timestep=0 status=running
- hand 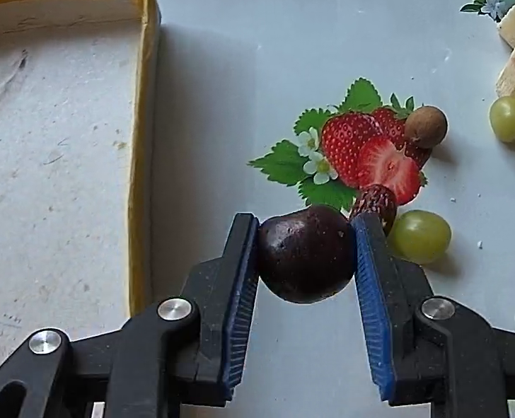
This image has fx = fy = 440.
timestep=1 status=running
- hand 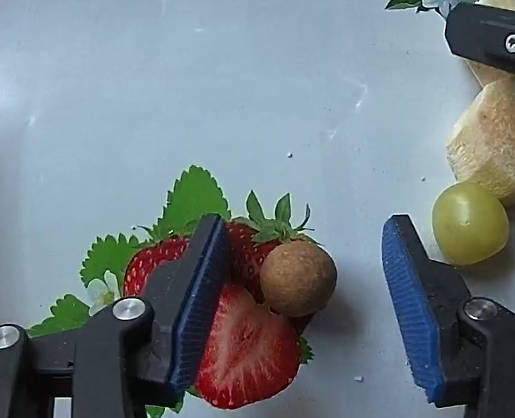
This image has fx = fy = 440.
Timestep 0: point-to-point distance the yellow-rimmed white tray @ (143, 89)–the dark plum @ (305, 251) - 115 mm.
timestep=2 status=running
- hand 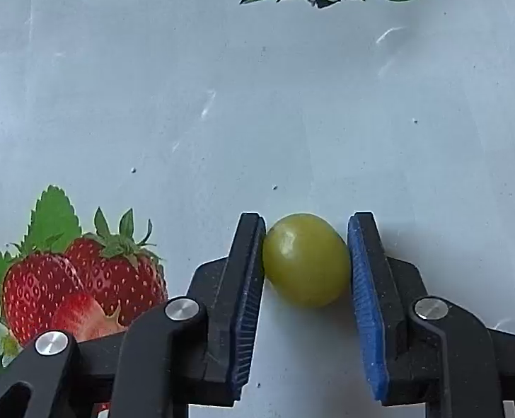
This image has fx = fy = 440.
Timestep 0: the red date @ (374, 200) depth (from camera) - 192 mm.
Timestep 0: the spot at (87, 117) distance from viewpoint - 218 mm.
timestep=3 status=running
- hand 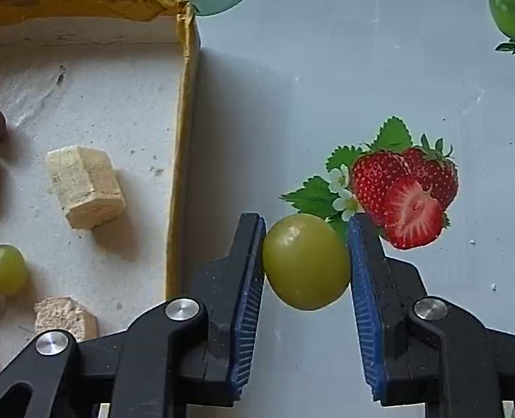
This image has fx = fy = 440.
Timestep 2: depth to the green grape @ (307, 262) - 110 mm.
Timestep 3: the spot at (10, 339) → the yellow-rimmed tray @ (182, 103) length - 159 mm.
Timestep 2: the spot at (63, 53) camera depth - 140 mm.
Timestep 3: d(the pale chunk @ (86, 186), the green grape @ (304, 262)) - 127 mm.
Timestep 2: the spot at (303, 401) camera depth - 124 mm.
